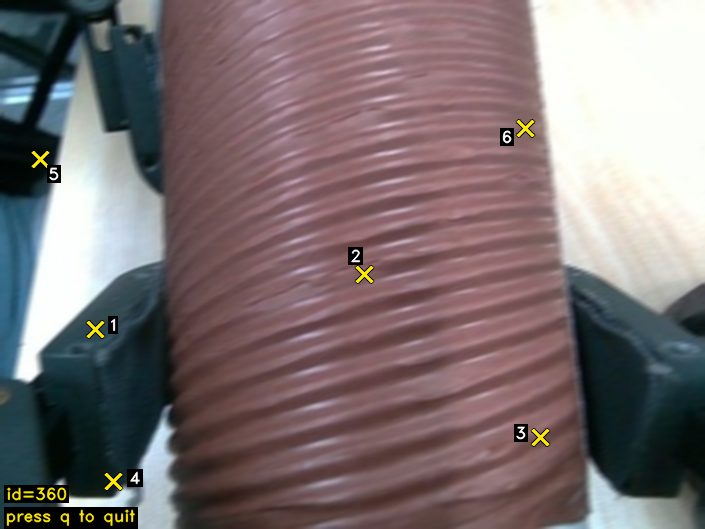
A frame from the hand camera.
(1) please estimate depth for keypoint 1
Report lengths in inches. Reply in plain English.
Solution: Around 2.6 inches.
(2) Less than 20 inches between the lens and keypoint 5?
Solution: yes
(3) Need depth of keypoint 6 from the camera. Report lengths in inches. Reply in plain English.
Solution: Roughly 2.9 inches from the viewpoint.
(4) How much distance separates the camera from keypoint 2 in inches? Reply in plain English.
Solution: Around 2.4 inches.
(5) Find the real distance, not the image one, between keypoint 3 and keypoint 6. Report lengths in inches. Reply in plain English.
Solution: Approximately 1.7 inches.
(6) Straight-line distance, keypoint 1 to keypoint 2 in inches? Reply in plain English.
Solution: approx 1.6 inches
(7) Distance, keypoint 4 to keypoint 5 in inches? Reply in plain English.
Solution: About 11.4 inches, straight-line.
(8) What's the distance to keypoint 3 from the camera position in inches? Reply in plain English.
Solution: Roughly 2.5 inches from the viewpoint.
